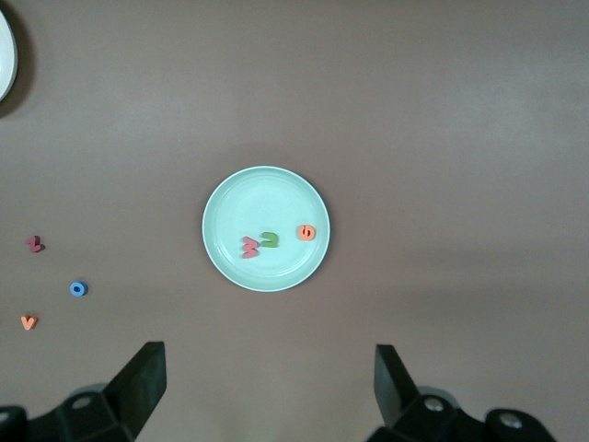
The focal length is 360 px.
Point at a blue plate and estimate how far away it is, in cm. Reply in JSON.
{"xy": [260, 200], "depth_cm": 56.5}
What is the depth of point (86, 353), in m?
0.631
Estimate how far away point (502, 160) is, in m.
0.547
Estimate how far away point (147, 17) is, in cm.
53.5
